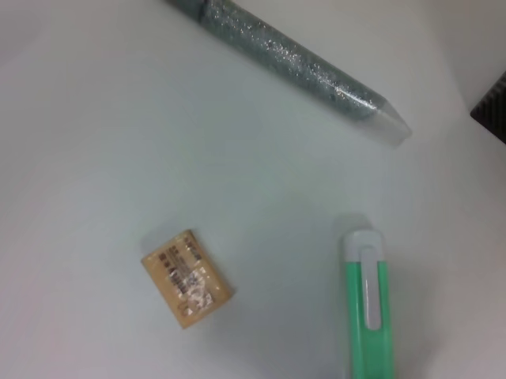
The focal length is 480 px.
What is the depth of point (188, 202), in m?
0.196
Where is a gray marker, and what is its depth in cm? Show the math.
Position in the image: (243, 31)
Edges: (284, 76), (303, 46)
Span in pixels = sqrt((303 - 284)**2 + (76 - 46)**2) = 36 px
Physical span ~ 1.4 cm
Distance from the camera = focal length * physical span / span in pixels = 480 * 1.4 / 36 = 18.7 cm
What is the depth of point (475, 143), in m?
0.198
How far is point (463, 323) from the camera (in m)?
0.189
